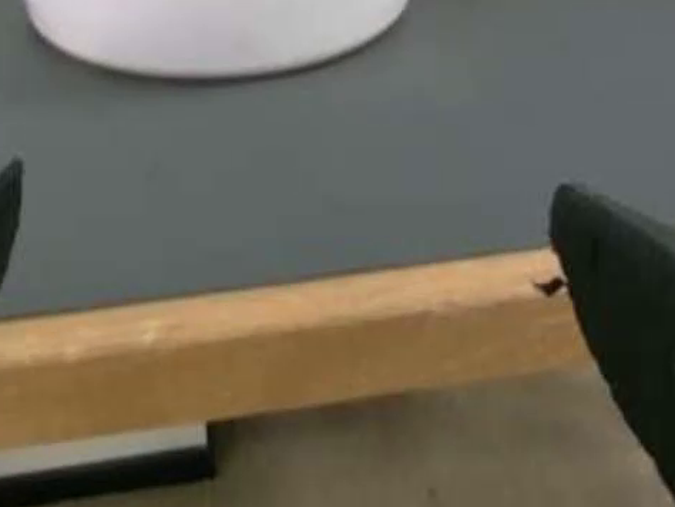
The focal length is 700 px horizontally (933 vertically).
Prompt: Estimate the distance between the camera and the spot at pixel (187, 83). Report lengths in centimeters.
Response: about 27.2 cm

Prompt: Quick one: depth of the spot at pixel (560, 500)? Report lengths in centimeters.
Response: about 117.2 cm

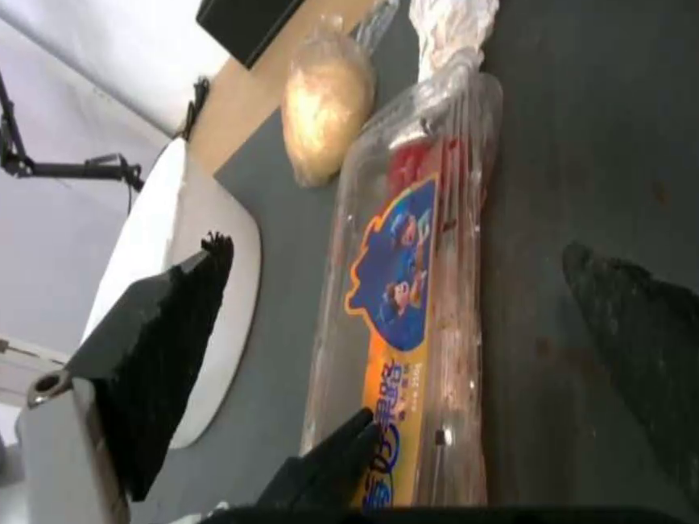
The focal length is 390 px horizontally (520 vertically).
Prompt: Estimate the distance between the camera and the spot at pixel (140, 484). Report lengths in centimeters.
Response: about 7.9 cm

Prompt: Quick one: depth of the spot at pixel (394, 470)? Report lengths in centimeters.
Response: about 15.2 cm

